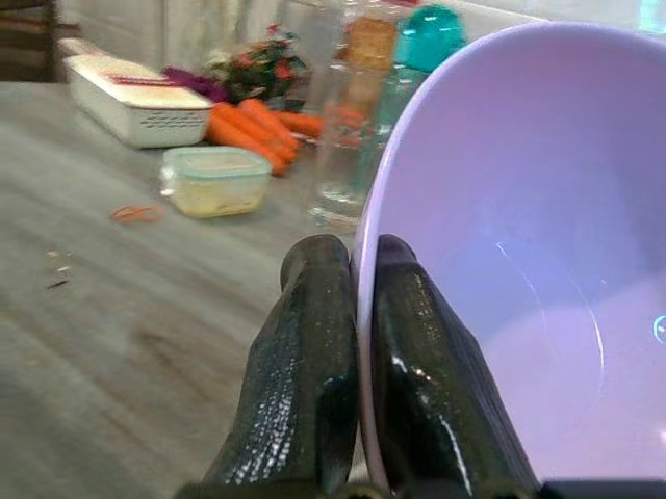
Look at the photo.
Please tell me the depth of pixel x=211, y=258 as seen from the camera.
0.328 meters
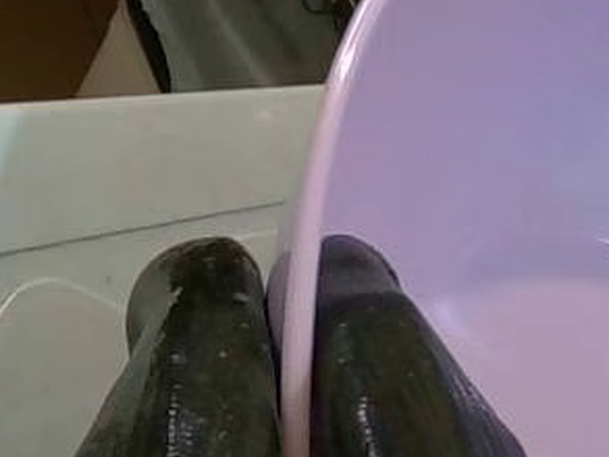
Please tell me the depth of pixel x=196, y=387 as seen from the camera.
0.064 meters
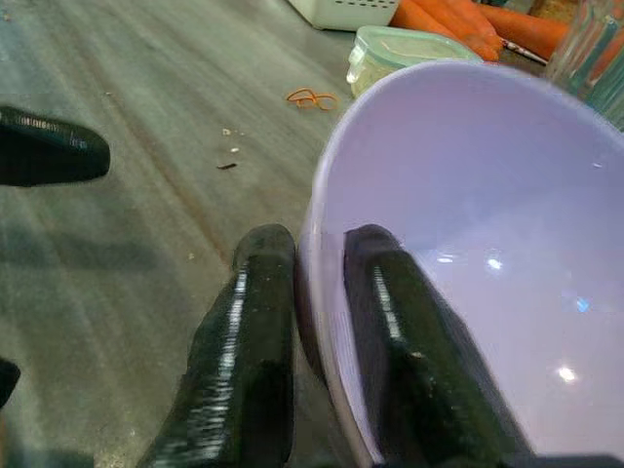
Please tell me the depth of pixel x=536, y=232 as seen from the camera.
0.157 meters
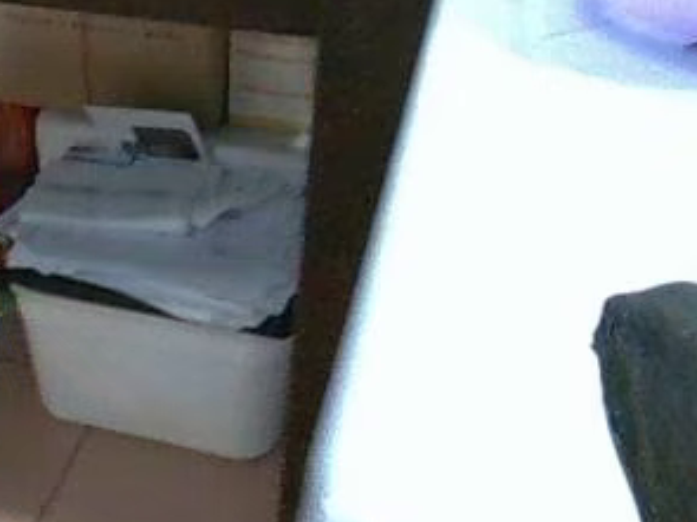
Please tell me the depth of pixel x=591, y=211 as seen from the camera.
0.250 meters
